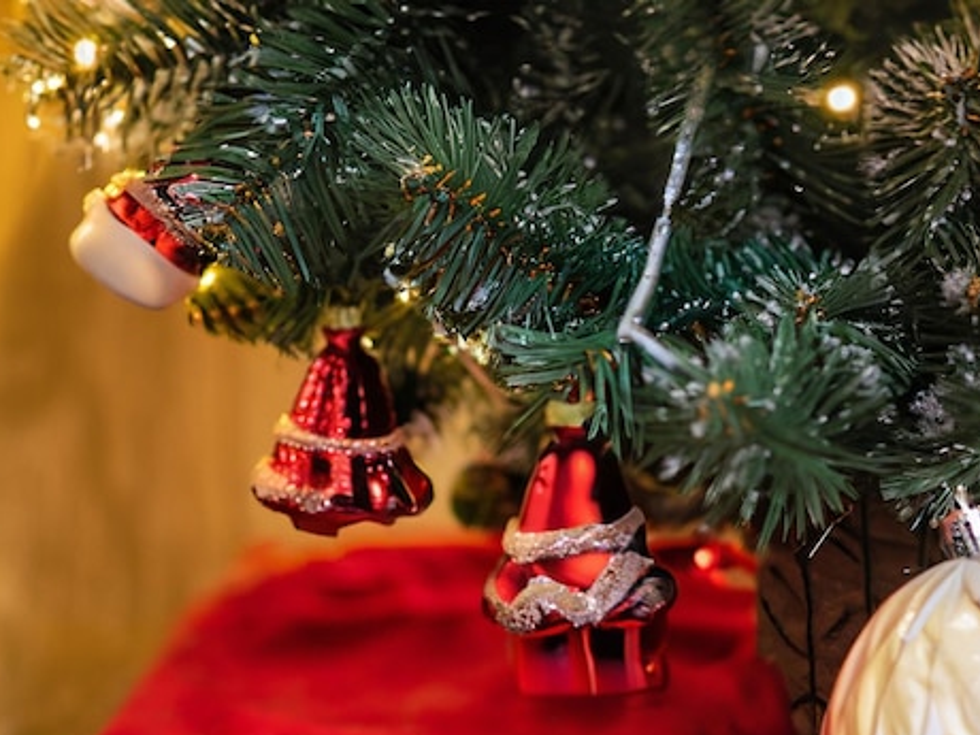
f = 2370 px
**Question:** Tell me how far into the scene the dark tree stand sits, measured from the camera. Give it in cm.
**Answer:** about 62.9 cm

